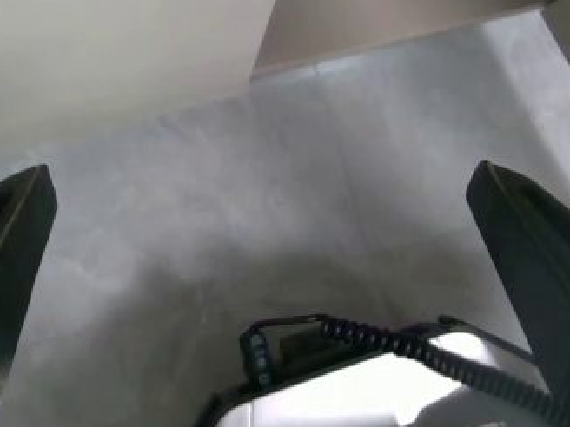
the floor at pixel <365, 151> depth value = 0.775 m
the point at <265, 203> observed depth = 0.744 m
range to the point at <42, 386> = 0.680 m
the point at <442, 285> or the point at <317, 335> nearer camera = the point at <317, 335>
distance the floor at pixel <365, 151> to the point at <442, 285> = 0.208 m
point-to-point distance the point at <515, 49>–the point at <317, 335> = 0.541 m
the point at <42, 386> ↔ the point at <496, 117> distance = 0.705 m
